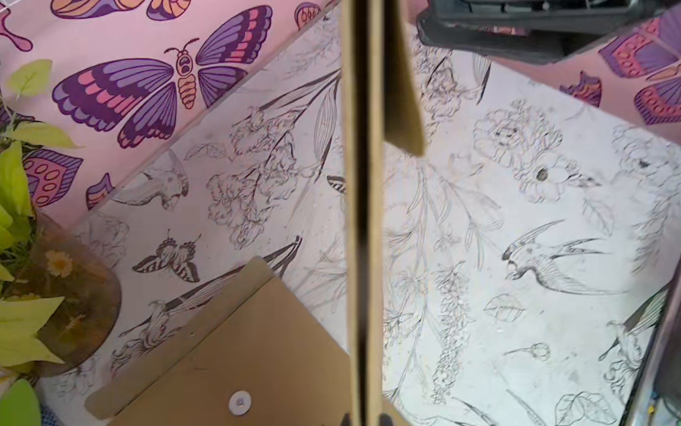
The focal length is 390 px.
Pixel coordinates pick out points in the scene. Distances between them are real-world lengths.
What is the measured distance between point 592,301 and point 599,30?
1.345ft

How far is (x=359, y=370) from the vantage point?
0.220 feet

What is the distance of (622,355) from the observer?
44.3 cm

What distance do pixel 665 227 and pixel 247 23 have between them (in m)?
0.719

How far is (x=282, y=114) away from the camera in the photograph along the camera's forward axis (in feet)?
2.224

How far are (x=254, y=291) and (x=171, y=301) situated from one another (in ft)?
0.361

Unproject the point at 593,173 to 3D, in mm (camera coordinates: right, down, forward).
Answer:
(379, -56, 565)

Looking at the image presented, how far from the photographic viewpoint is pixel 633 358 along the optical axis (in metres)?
0.441

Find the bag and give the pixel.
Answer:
(360, 173)

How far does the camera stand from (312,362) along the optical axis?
47.6 cm

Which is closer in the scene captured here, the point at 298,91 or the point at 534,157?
the point at 534,157

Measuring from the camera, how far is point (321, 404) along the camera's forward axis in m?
0.452

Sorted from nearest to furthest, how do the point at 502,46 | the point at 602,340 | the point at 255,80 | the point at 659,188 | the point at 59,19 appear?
the point at 502,46 → the point at 602,340 → the point at 59,19 → the point at 659,188 → the point at 255,80

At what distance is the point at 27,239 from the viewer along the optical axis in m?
0.435

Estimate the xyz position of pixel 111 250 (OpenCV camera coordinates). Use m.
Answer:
(-0.318, 0.049, 0.582)

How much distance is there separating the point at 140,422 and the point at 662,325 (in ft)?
2.013

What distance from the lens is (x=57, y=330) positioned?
18.01 inches

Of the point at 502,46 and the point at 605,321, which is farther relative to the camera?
the point at 605,321
